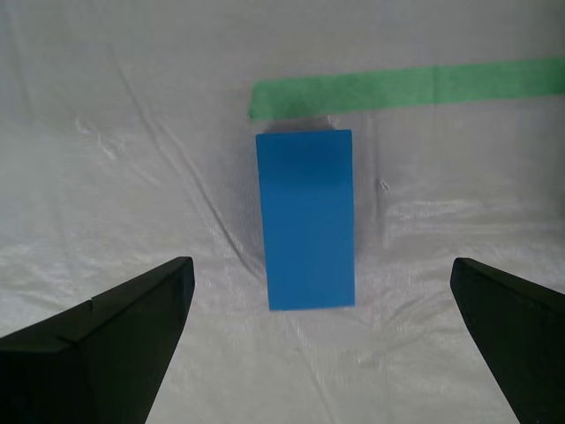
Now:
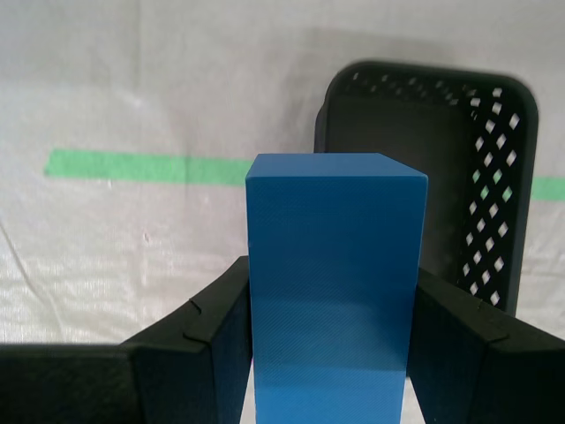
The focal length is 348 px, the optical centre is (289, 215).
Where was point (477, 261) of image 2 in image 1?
out of view
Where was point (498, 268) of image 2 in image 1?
out of view
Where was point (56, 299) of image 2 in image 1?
hidden
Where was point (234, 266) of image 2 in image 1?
on the gripper
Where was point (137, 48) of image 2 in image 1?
out of view
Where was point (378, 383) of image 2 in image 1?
moved
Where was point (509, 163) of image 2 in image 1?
out of view
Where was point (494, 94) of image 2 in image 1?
out of view
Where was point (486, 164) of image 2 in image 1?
out of view
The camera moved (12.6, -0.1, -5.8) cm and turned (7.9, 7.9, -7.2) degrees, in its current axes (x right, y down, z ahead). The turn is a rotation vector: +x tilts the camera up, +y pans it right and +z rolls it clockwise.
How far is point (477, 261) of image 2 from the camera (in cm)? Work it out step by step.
Match in image 1: out of view, so can't triangulate
Estimated depth ≈ 25.4 cm
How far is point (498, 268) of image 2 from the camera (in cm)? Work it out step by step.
Match in image 1: out of view, so can't triangulate
Estimated depth ≈ 23.3 cm
